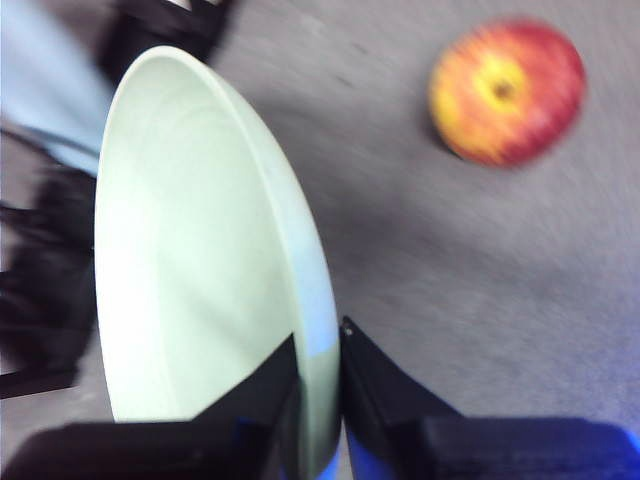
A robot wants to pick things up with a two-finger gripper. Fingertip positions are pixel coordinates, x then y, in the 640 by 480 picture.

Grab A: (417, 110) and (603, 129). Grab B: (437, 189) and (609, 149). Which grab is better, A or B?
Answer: A

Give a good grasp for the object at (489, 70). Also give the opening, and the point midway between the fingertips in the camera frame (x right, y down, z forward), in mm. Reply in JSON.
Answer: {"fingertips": [[419, 128], [607, 92]], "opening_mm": 87, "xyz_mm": [89, -64, 227]}

